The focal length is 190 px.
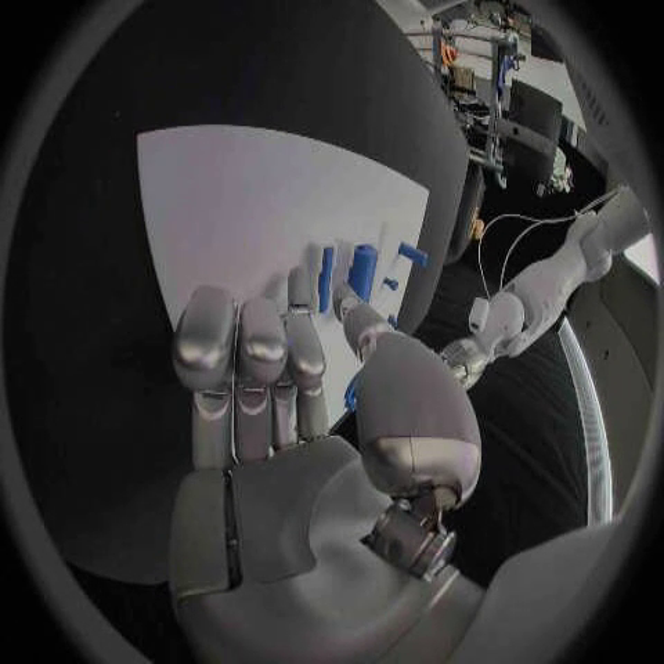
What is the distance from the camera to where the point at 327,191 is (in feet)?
0.426

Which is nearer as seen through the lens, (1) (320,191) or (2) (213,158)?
(2) (213,158)

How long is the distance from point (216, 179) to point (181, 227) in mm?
27

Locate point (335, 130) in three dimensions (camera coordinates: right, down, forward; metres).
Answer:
(0.007, -0.121, 0.110)

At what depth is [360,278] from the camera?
0.169 metres

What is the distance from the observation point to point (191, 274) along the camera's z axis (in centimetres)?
8.9

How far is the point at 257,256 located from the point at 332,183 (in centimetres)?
7.5

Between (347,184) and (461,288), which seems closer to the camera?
(347,184)

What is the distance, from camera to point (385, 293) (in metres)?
0.281

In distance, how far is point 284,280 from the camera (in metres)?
0.140

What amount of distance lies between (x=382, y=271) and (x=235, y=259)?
0.193m

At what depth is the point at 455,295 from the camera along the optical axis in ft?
5.379

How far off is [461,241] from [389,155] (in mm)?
1364

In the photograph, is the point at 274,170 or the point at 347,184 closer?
the point at 274,170

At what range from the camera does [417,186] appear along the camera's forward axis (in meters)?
0.222

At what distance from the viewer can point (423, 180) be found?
0.783ft

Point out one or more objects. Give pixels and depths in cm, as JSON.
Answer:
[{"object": "bar", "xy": [364, 270], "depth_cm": 16.4}, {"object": "board", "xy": [248, 206], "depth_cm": 9.6}]

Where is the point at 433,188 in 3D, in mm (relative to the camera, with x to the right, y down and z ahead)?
(203, -215, 279)
